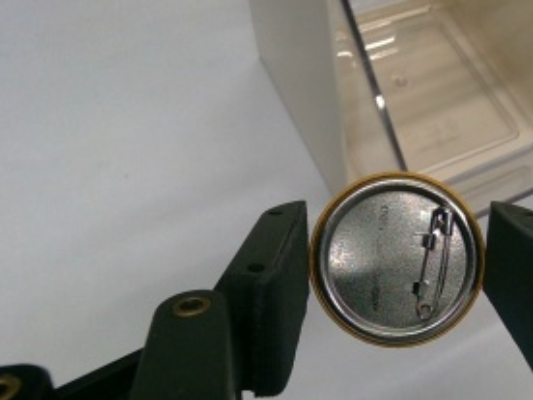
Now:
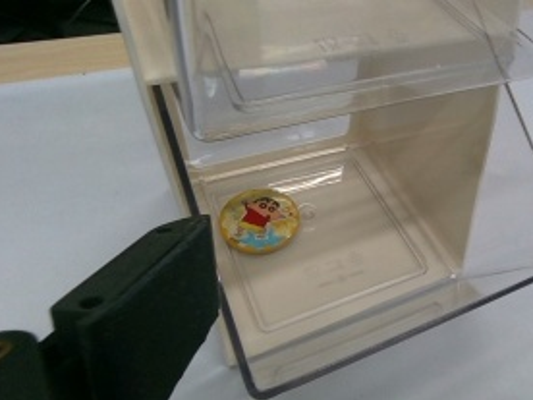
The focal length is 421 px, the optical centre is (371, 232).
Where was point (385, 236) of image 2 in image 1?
[476, 102]
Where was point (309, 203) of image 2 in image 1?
[401, 69]
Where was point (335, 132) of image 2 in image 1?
out of view
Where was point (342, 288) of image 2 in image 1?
[441, 152]
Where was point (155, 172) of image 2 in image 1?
[243, 40]
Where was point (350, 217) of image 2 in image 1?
[441, 83]
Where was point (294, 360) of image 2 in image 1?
hidden
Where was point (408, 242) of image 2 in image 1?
[499, 107]
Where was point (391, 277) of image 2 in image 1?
[485, 141]
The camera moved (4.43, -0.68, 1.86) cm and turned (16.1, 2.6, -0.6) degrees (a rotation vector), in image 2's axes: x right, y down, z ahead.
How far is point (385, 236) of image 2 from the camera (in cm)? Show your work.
In image 1: (476, 102)
Lens distortion: small
Corrected for the turn = (476, 102) rotated by (-16.1, -2.6, 0.6) degrees = (452, 226)
Disparity in x = 452 - 385 = 67 px
Pixels from centre = 452 - 371 = 81 px
Depth = (focal length × move right - pixels from centre × move ahead) / disparity = (421 × 4.43 - 81 × 1.86) / 67 = (1865.03 - 150.66) / 67 = 1714.37 / 67 = 25.6 cm
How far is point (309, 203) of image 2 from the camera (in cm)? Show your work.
In image 1: (401, 69)
Lens distortion: small
Corrected for the turn = (401, 69) rotated by (-16.1, -2.6, 0.6) degrees = (381, 195)
Disparity in x = 381 - 309 = 72 px
Pixels from centre = 381 - 371 = 10 px
Depth = (focal length × move right - pixels from centre × move ahead) / disparity = (421 × 4.43 - 10 × 1.86) / 72 = (1865.03 - 18.6) / 72 = 1846.43 / 72 = 25.6 cm
